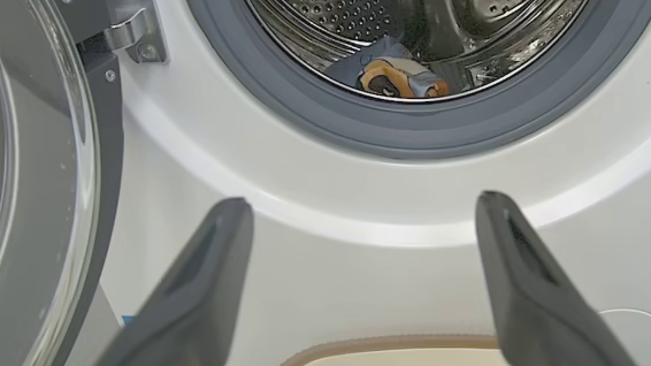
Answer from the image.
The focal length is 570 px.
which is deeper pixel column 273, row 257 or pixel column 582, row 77 That's pixel column 273, row 257.
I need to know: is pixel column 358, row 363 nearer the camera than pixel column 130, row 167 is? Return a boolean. False
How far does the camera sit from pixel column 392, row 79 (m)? That's 0.574 m.
